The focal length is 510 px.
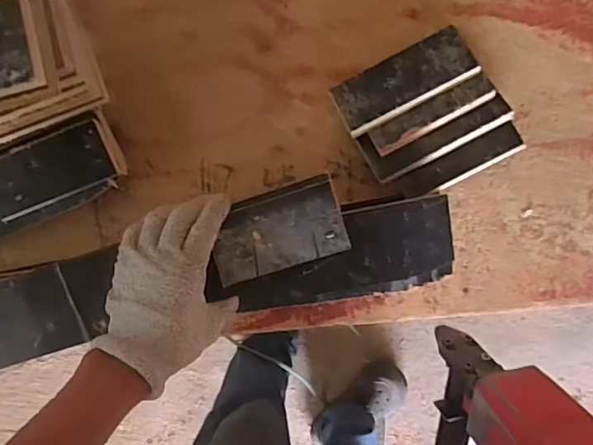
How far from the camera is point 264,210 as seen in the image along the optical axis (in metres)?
0.46

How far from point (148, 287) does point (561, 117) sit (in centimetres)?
48.6

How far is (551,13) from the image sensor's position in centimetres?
60.0

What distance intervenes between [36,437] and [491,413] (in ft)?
1.06

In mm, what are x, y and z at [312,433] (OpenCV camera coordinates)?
(38, 554, 1274)

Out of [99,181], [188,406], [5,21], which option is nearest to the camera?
[5,21]

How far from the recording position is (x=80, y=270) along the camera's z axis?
635 mm

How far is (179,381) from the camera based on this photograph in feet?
4.19

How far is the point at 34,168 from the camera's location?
55.6 centimetres

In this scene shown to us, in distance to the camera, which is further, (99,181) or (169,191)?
(169,191)

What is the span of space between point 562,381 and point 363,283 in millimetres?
1029

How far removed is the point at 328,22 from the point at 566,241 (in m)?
0.37

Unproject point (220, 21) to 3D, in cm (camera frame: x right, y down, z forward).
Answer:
(-8.5, -21.0, 59.2)

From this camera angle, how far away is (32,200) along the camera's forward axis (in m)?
0.56

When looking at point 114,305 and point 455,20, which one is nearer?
point 114,305

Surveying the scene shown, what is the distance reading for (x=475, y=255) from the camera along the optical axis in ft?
2.02

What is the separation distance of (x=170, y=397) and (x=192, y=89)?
0.93 metres

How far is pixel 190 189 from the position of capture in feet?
2.00

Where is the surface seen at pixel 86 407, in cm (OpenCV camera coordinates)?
(-15.9, 14.0, 36.4)

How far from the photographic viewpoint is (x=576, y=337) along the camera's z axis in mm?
1301

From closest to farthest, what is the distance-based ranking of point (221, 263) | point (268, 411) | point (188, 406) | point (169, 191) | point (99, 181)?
point (221, 263) < point (99, 181) < point (169, 191) < point (268, 411) < point (188, 406)

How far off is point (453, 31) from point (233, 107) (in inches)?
9.65

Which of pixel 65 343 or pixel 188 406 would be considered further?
pixel 188 406
